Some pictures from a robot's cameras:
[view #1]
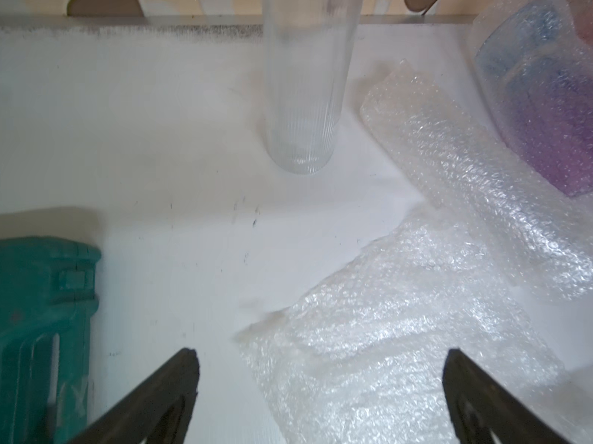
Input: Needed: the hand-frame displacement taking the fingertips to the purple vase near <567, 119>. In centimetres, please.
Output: Right: 31.2 centimetres, up: 5.4 centimetres, forward: 27.2 centimetres
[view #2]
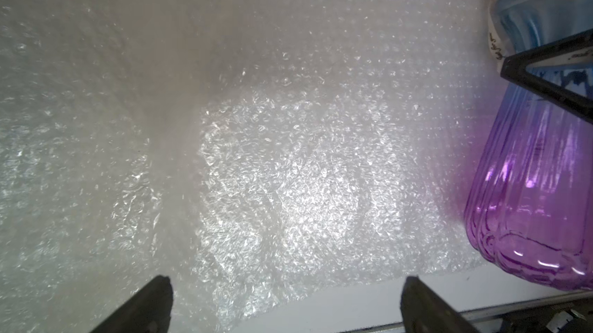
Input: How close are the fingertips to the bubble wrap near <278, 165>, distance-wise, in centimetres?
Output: Approximately 12.3 centimetres
